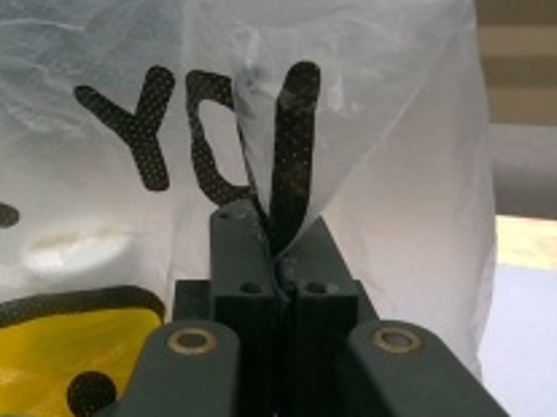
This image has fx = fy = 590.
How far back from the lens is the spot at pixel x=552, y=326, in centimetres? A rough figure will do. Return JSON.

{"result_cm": 35}

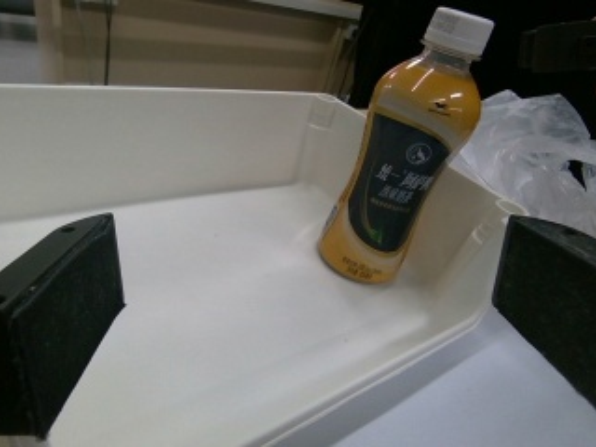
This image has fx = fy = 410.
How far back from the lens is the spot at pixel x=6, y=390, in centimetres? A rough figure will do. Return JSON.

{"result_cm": 6}

